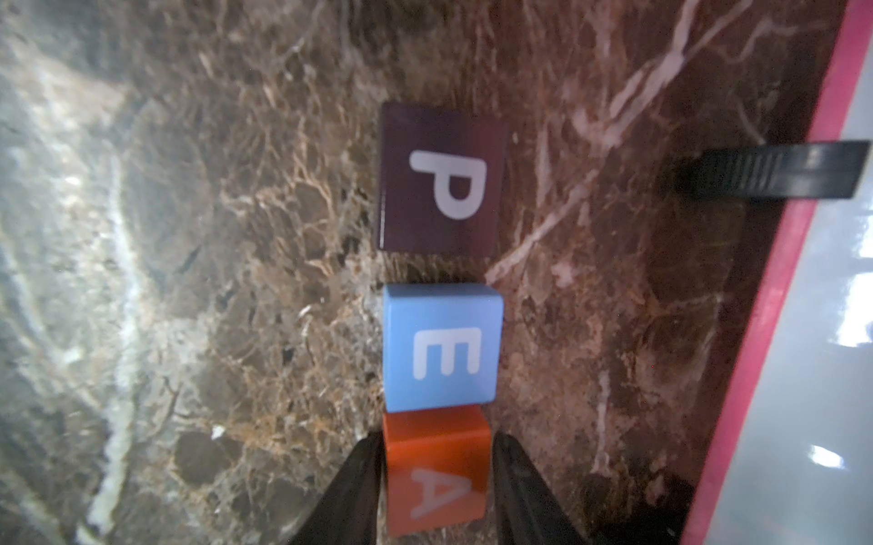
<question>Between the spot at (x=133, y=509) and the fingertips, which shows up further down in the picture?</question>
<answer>The spot at (x=133, y=509).</answer>
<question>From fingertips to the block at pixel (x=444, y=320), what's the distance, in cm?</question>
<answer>4.5 centimeters.</answer>
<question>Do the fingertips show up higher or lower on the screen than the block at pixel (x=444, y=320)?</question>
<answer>Lower.</answer>
